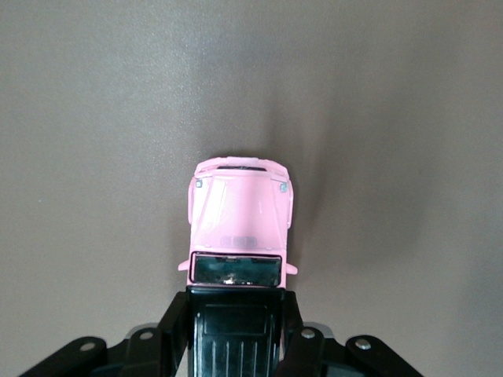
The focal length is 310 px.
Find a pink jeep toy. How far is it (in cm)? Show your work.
Position in the image: (240, 195)
Edges: (237, 285), (240, 157)
Size in the image = sqrt((240 - 237)**2 + (285 - 157)**2) = 128 px
Physical size ~ 6.0 cm
Distance from the camera = focal length * physical size / size in the image = 310 * 6.0 / 128 = 14.5 cm
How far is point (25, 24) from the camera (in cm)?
15.0
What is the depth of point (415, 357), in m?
0.204
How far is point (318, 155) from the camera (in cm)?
16.8
